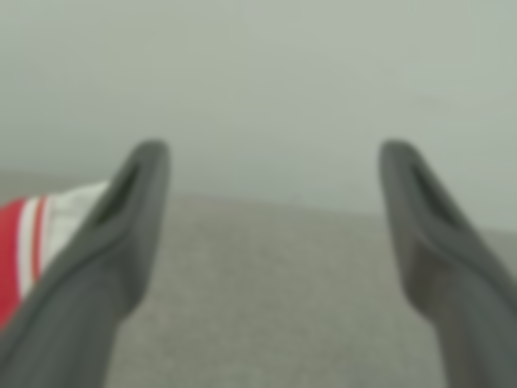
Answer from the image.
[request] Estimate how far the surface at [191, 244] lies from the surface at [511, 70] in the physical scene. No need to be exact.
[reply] around 43 centimetres
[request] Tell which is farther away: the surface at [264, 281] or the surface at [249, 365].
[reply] the surface at [264, 281]
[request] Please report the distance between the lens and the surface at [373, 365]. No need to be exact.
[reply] around 32 centimetres
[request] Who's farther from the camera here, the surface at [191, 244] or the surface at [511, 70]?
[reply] the surface at [511, 70]
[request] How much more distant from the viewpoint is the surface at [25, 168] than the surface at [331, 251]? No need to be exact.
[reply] around 29 centimetres
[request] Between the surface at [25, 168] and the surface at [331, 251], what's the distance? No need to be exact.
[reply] around 48 centimetres
